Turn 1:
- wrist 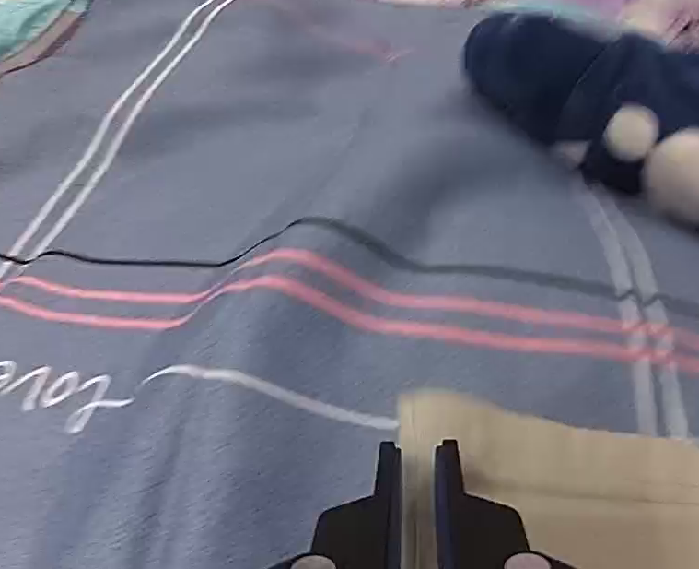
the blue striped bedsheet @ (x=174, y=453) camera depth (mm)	146
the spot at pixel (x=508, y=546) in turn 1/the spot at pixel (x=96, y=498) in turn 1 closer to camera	spot at pixel (x=508, y=546) in turn 1
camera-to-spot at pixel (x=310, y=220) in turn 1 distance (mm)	211
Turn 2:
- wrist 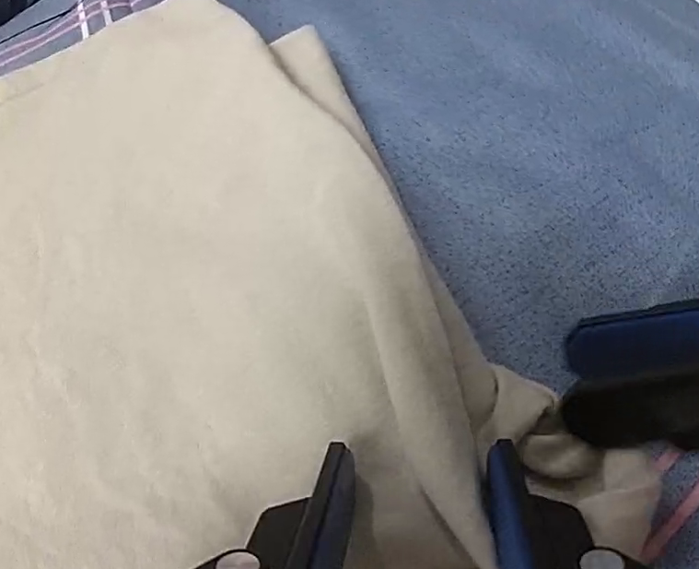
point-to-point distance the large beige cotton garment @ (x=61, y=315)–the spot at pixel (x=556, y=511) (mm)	140
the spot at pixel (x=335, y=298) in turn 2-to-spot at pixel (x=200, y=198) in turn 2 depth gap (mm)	28
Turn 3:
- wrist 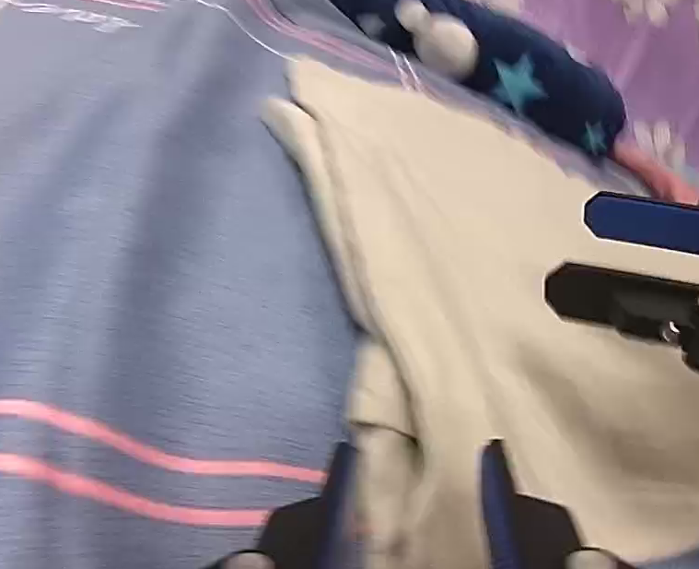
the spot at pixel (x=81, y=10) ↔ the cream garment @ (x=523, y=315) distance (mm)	262
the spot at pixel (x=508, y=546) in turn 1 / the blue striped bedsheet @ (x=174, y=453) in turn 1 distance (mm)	97
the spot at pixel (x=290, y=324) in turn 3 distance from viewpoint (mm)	164
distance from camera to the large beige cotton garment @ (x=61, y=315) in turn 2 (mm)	152
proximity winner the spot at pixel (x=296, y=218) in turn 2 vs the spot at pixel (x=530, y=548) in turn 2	spot at pixel (x=530, y=548) in turn 2
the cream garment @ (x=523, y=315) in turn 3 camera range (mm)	215
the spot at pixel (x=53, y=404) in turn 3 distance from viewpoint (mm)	112
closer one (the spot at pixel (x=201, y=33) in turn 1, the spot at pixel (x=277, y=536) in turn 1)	spot at pixel (x=277, y=536) in turn 1
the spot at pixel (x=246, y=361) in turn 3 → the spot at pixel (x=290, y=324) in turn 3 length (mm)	22
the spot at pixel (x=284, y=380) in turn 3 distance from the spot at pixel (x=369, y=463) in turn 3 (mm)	31
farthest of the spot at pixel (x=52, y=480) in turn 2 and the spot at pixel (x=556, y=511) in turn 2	spot at pixel (x=52, y=480) in turn 2
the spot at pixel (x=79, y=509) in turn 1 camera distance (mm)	133
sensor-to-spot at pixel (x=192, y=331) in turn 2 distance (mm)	146
